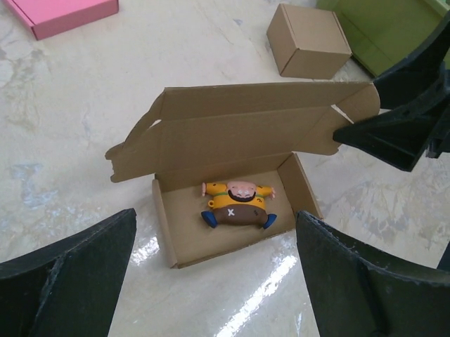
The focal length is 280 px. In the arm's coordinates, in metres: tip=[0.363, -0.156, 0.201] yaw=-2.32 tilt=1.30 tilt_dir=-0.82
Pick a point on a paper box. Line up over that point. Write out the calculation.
Paper box: at (47, 17)
Where the gripper would land: (179, 260)
Gap right in the image ≈ -0.200 m
Gap up in the image ≈ 0.295 m
Image right, in the arm's axes = (cos(yaw), sin(yaw)) = (cos(-2.32), sin(-2.32)) = (-0.681, -0.732)
Image up, in the arm's axes = (-sin(yaw), cos(yaw)) = (0.732, -0.681)
Move = gap right × image right + gap up × image up = -0.200 × (-0.681, -0.732) + 0.295 × (0.732, -0.681) = (0.352, -0.054) m
Goal = tip + move = (0.363, -0.156) + (0.352, -0.054) = (0.715, -0.210) m
Distance to move = √(0.352² + (-0.054)²) = 0.356 m
Already lined up (within 0.02 m)? 0.356 ≥ 0.02, so no
